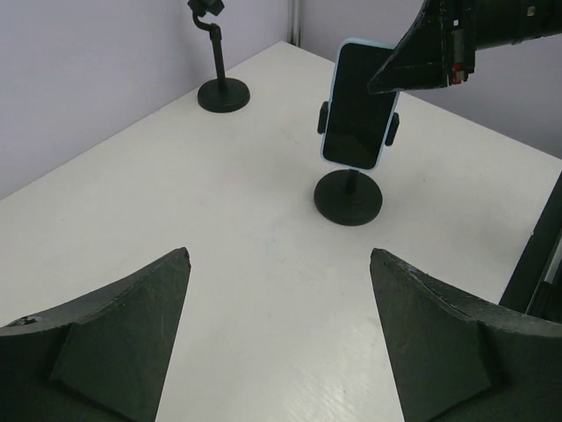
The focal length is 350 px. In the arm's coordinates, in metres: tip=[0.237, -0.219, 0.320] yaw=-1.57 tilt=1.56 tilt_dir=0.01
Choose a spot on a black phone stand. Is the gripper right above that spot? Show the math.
Black phone stand: at (349, 198)
Where the gripper would land: (278, 400)
Offset right in the image: about 0.109 m
Offset up in the image: about 0.289 m
Image right, in the arm's axes = (cos(yaw), sin(yaw)) = (cos(-1.57), sin(-1.57)) = (0.001, -1.000)
Image up, in the arm's axes = (-sin(yaw), cos(yaw)) = (1.000, 0.001)
Move = offset right * image right + offset up * image up = 0.109 * (0.001, -1.000) + 0.289 * (1.000, 0.001) = (0.289, -0.109) m
Target = tip + move = (0.237, -0.219) + (0.289, -0.109) = (0.526, -0.328) m
Length of the move = sqrt(0.289^2 + (-0.109)^2) = 0.309 m
Lined up (within 0.02 m)? 0.309 >= 0.02, so no
